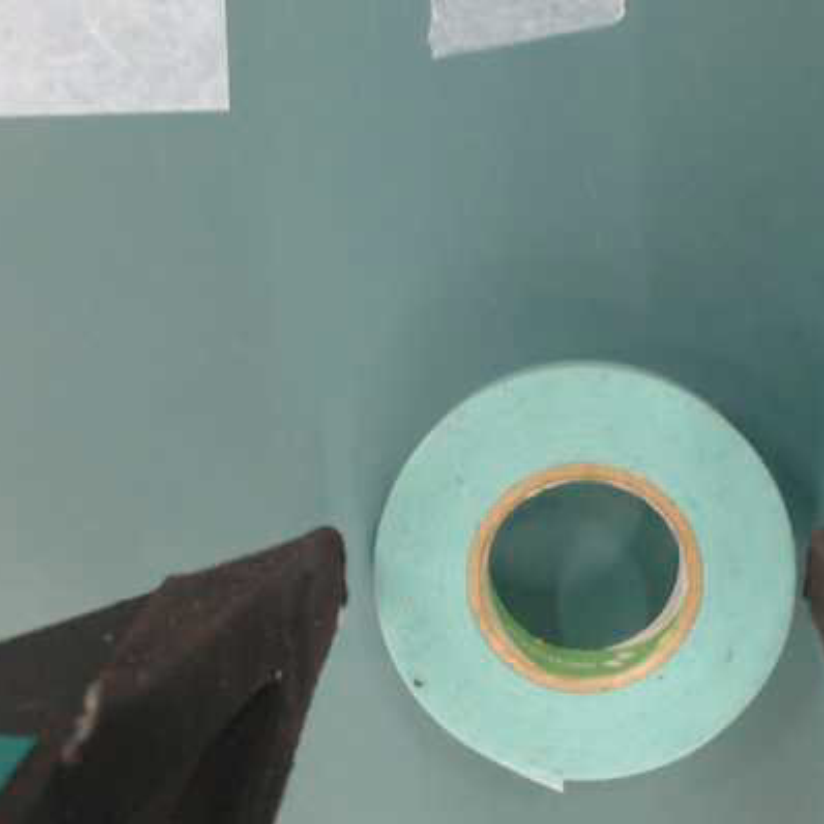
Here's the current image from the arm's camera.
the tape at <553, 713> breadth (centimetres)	5.3
